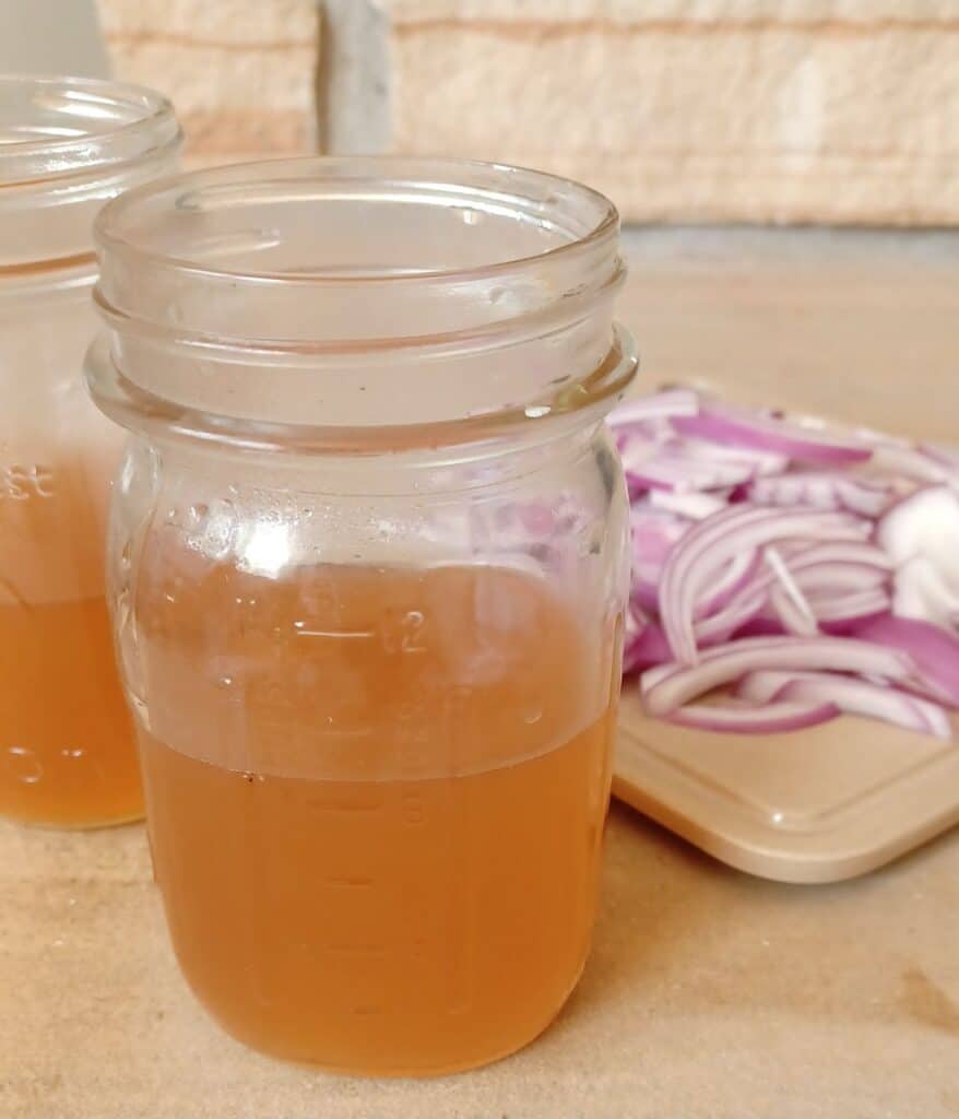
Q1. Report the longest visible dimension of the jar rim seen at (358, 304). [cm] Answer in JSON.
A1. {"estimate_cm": 7.6}

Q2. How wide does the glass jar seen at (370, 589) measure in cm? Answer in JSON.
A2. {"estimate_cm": 7.9}

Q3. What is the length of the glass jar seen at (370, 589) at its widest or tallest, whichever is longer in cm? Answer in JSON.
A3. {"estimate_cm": 14.2}

